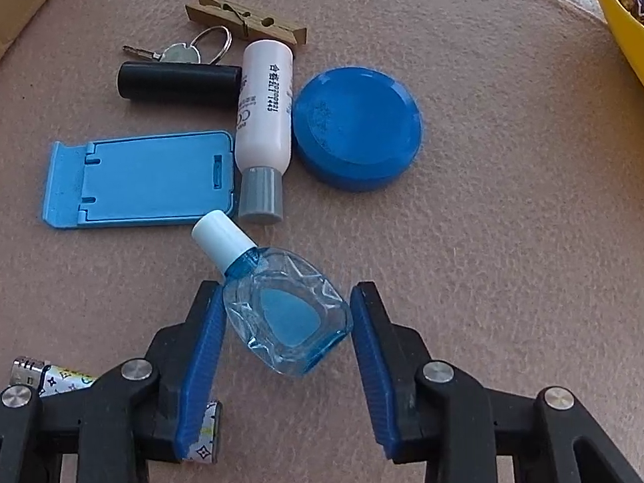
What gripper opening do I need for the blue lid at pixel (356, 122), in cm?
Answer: The physical width of the blue lid at pixel (356, 122) comes out to 4.8 cm.
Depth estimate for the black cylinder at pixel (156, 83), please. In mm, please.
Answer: Along the camera's viewing axis, the black cylinder at pixel (156, 83) is 157 mm out.
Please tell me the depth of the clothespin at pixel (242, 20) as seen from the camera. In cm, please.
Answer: Measured from the camera, the clothespin at pixel (242, 20) is 17.1 cm away.
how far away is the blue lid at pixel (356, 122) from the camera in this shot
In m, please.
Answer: The camera sees the blue lid at pixel (356, 122) at a depth of 0.148 m.
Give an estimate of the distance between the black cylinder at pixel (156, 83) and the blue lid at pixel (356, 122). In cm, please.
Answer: A string stretched from the black cylinder at pixel (156, 83) to the blue lid at pixel (356, 122) would measure 8.1 cm.
